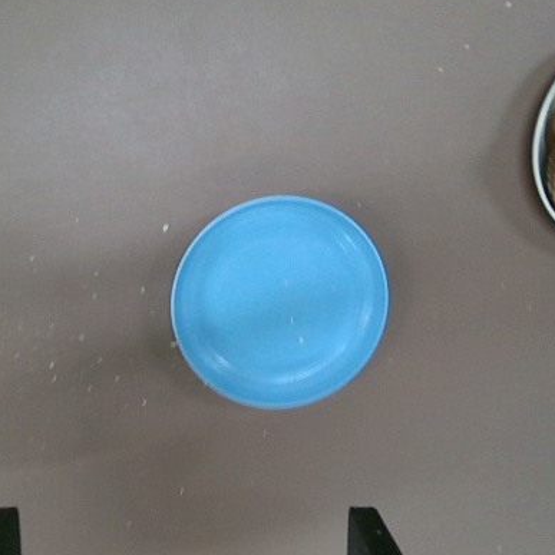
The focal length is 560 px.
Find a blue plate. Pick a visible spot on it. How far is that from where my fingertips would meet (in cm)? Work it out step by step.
Where the fingertips would meet: pixel (186, 518), depth ≈ 16.4 cm
Blue plate: pixel (281, 288), depth ≈ 52.2 cm
Forward = object depth - fingertip depth = 52.2 - 16.4 = 35.8 cm
Right of the fingertips ≈ 6.7 cm
Down from the fingertips ≈ -8.1 cm
Distance = √(forward² + right² + down²) = √(35.8² + 6.7² + (-8.1)²) = 37.3 cm
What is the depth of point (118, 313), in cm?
52.4
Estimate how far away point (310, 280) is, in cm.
52.0
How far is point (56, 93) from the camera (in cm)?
46.9
